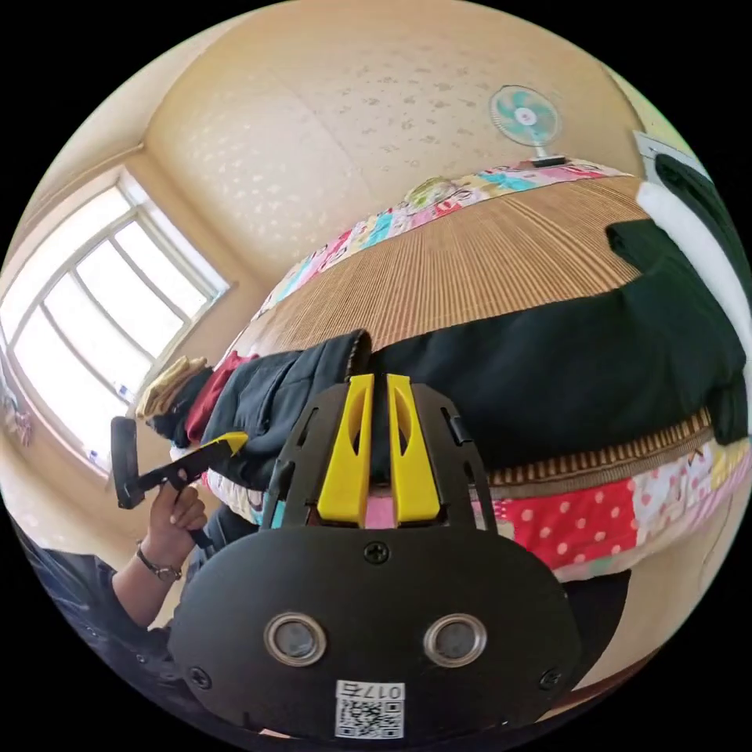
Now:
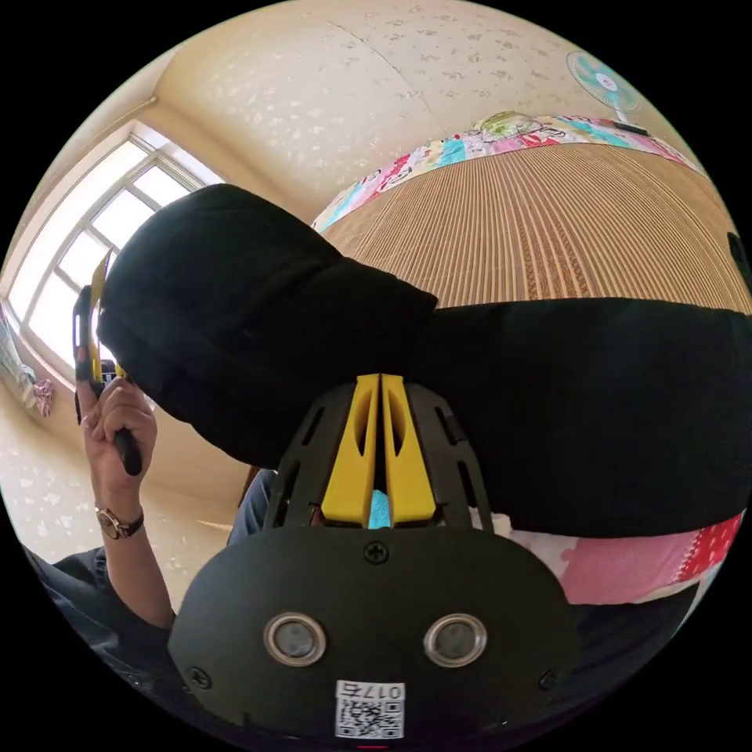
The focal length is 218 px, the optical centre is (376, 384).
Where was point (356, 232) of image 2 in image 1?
[294, 311]
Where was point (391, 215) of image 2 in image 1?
[319, 298]
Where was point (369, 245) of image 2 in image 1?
[299, 325]
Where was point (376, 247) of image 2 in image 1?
[303, 327]
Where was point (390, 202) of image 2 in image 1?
[322, 284]
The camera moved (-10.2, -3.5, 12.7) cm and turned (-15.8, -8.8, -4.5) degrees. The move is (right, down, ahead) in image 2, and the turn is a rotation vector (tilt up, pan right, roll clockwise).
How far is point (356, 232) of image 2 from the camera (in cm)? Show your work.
In image 1: (294, 311)
Lens distortion: too large to triangulate
Estimated depth: about 56.8 cm
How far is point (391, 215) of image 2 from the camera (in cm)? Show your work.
In image 1: (319, 298)
Lens distortion: too large to triangulate
Estimated depth: about 48.4 cm
